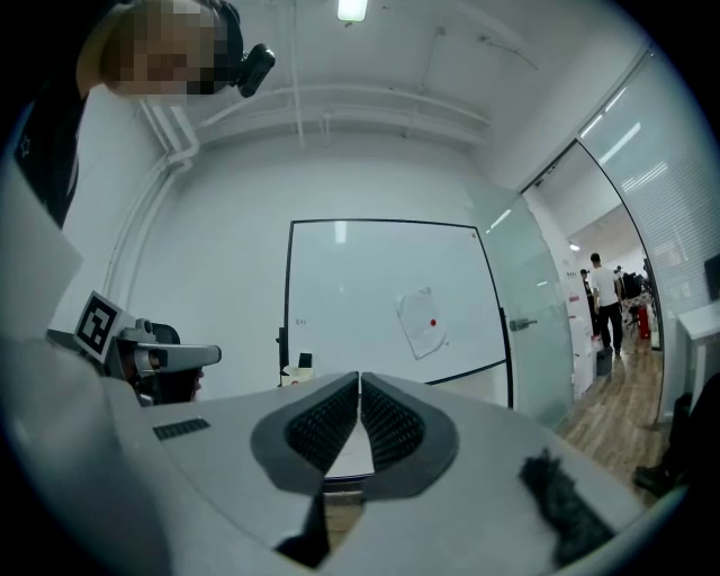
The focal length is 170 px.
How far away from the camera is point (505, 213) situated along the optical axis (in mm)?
1152

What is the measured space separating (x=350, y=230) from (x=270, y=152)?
1.591 metres

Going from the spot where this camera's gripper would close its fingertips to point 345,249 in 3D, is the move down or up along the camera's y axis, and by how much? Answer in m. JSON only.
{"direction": "up", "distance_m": 0.248}

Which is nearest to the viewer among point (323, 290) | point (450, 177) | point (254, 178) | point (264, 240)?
point (323, 290)

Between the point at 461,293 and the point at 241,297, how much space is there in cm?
135.1

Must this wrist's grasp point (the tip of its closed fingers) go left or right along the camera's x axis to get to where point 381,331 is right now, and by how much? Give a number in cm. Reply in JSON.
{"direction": "right", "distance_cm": 9.7}

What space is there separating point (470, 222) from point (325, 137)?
1.730 metres

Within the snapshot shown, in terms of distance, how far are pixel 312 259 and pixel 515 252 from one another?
144.3 cm

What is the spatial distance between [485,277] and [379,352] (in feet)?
2.585

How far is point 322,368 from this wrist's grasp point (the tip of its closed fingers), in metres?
0.649

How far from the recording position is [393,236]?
88.7 cm

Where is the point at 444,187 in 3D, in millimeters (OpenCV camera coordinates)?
(874, -1061, 1524)

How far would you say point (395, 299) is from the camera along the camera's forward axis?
0.790 m

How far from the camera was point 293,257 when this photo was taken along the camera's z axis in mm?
784

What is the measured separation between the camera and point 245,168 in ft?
4.336

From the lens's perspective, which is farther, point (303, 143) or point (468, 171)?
point (468, 171)

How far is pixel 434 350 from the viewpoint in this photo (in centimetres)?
74.7

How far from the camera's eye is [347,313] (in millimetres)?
744

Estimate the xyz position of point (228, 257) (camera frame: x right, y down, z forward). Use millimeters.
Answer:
(-976, -229, 1049)

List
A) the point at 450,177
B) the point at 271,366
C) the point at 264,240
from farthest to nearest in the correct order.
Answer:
1. the point at 450,177
2. the point at 264,240
3. the point at 271,366

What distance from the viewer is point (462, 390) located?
831 mm

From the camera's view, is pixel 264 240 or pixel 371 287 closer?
pixel 371 287

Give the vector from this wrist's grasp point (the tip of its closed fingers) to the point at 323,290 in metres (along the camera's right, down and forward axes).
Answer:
(-0.168, -0.041, 0.652)

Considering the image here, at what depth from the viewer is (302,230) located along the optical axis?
830 mm

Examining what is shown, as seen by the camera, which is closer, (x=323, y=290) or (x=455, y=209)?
(x=323, y=290)

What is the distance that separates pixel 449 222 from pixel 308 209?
47.76 inches

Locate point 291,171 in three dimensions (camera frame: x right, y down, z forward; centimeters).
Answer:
(-65.8, -109.9, 134.6)
